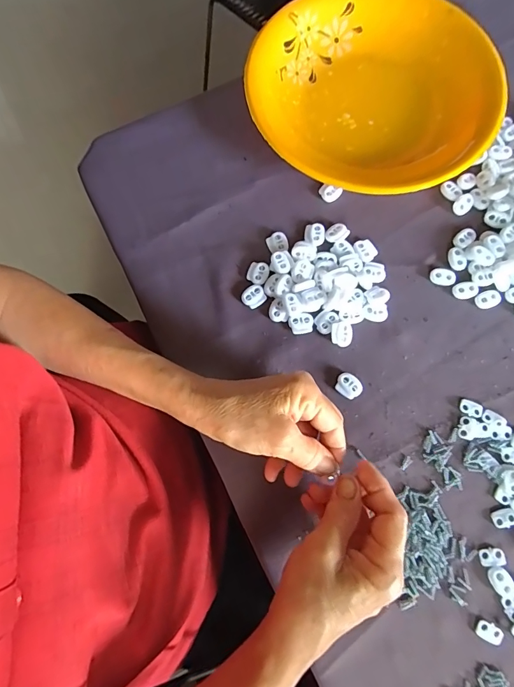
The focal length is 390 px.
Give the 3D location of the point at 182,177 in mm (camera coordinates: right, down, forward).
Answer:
(-75, -167, 387)

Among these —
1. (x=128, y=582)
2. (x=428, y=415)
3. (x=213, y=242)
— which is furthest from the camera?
(x=213, y=242)

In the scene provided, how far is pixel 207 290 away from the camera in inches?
14.10

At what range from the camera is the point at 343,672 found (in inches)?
11.44

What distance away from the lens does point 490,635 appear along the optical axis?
29.7 centimetres

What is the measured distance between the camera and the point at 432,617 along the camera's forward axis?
300 mm

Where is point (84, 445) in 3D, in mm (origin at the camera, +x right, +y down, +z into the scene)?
(-119, 70, 268)

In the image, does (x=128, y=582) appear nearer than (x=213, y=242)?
Yes

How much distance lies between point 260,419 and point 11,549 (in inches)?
6.04

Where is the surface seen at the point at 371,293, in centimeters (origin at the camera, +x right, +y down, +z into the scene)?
(10.5, -4.6, 35.4)

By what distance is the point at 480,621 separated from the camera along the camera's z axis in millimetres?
299

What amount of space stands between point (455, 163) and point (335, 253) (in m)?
0.135

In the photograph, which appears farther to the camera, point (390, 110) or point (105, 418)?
point (390, 110)

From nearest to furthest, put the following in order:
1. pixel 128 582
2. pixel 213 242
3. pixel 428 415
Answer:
pixel 128 582
pixel 428 415
pixel 213 242

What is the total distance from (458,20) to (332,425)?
16.81 inches

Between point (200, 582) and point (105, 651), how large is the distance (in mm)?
78

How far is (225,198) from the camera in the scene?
1.257 ft

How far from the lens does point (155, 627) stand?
29.1cm

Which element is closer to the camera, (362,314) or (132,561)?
(132,561)

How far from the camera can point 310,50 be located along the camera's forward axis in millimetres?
417

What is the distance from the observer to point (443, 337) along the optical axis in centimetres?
35.0

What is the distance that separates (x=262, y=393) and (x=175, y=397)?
0.060 m

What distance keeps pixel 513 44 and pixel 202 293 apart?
44.7cm
